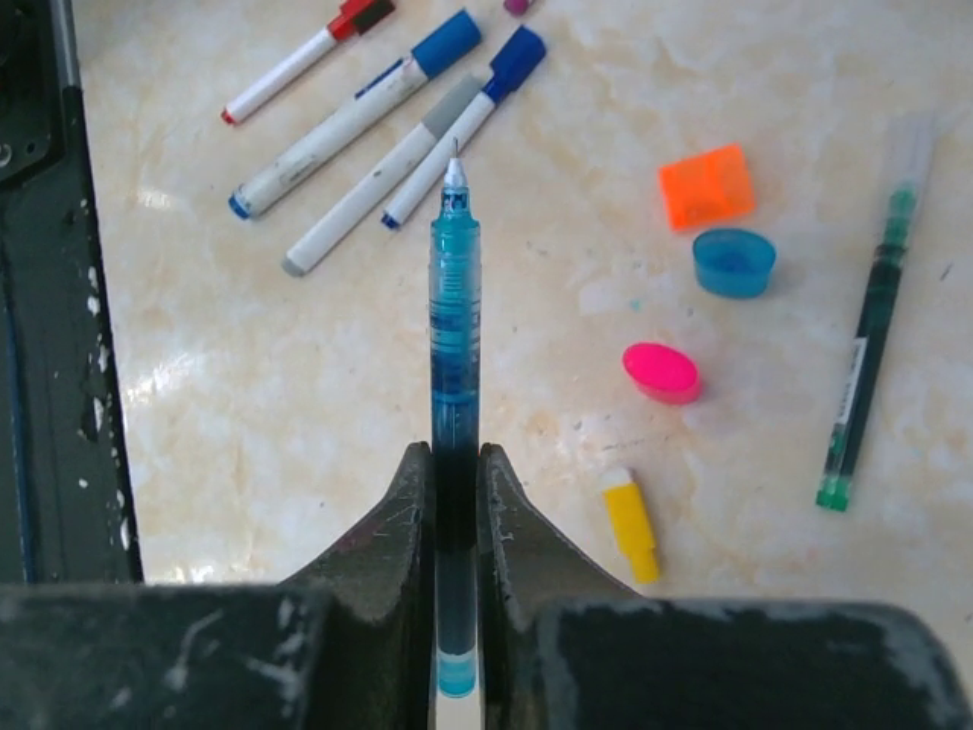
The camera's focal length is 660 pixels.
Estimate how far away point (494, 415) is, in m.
0.269
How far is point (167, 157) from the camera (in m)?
0.356
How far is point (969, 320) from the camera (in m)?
0.219
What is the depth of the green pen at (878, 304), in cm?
23.7
